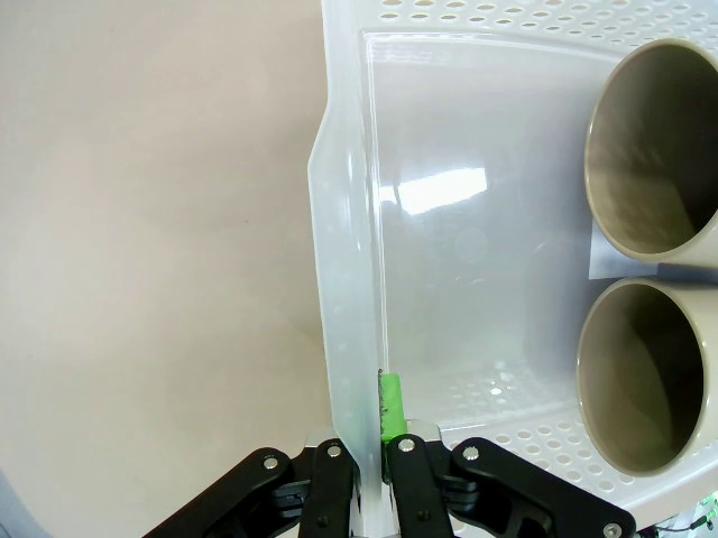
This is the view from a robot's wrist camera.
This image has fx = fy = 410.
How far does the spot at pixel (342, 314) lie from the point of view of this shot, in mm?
97 mm.
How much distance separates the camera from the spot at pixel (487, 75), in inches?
6.3 in.
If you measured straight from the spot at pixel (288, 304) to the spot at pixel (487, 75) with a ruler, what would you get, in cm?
14.7 cm.
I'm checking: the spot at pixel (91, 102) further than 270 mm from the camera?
No.
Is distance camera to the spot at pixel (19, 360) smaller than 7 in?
No.
